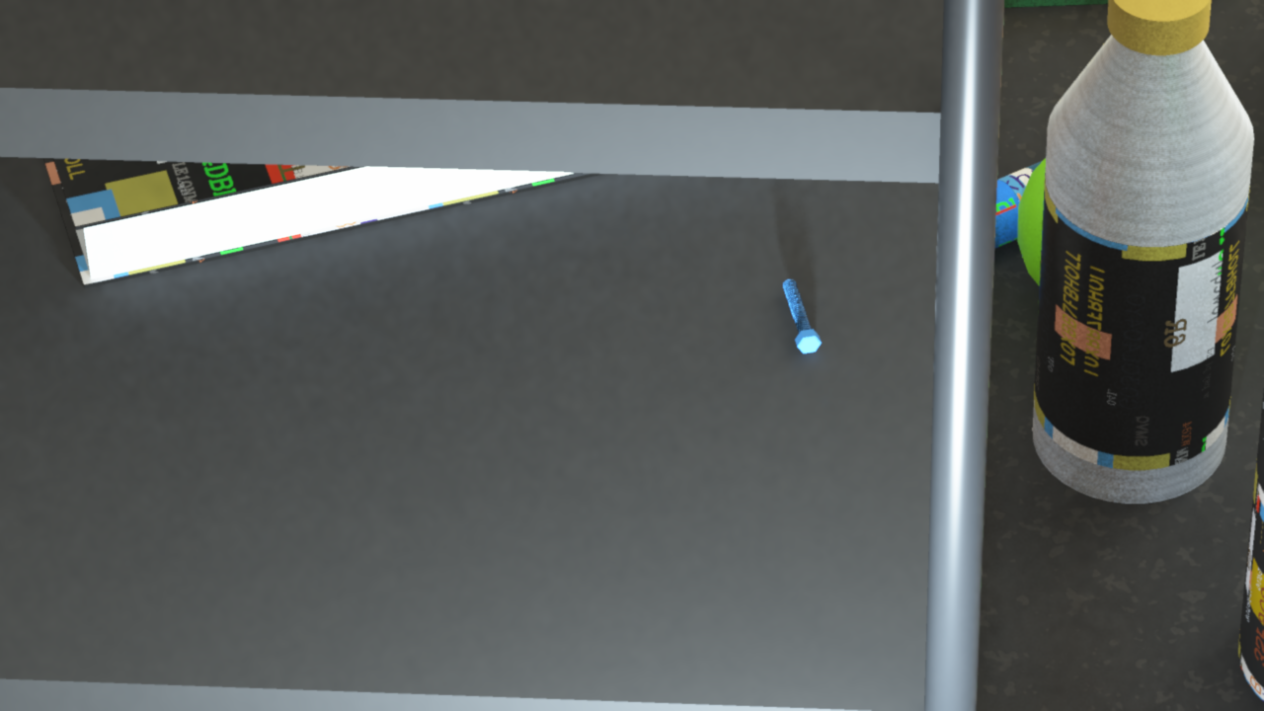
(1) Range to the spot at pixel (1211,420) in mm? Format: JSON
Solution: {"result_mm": 1401}
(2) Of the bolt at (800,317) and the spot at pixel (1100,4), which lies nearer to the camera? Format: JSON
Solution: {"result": "bolt at (800,317)"}
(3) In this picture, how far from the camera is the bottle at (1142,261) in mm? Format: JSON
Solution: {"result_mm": 1341}
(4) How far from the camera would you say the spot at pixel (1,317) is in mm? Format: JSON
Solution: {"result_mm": 995}
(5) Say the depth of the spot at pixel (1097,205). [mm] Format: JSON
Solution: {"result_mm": 1333}
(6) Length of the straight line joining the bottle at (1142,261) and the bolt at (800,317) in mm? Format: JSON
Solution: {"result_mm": 378}
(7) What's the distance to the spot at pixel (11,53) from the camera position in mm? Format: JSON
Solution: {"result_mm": 811}
